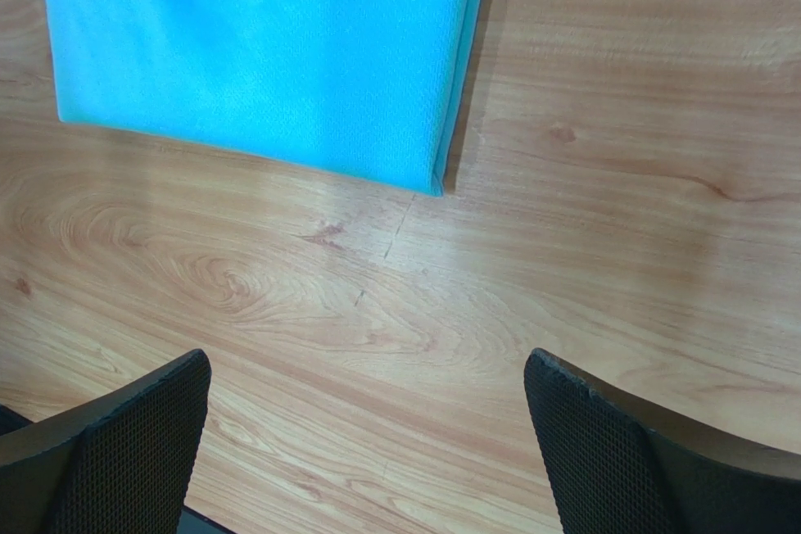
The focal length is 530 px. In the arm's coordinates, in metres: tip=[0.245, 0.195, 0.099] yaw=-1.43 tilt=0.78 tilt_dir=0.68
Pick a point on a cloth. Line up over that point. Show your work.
Cloth: at (315, 83)
Spot straight below the gripper: (465, 291)
Gap right in the image ≈ -0.054 m
Gap up in the image ≈ 0.083 m
Image right, in the arm's axes = (cos(yaw), sin(yaw)) = (cos(-1.43), sin(-1.43)) = (0.140, -0.990)
Image up, in the arm's axes = (-sin(yaw), cos(yaw)) = (0.990, 0.140)
Move = gap right × image right + gap up × image up = -0.054 × (0.140, -0.990) + 0.083 × (0.990, 0.140) = (0.075, 0.065) m
Target = tip + move = (0.245, 0.195) + (0.075, 0.065) = (0.320, 0.260) m
Distance to move = √(0.075² + 0.065²) = 0.099 m
Lined up before the move (within 0.02 m)? 0.099 ≥ 0.02, so no
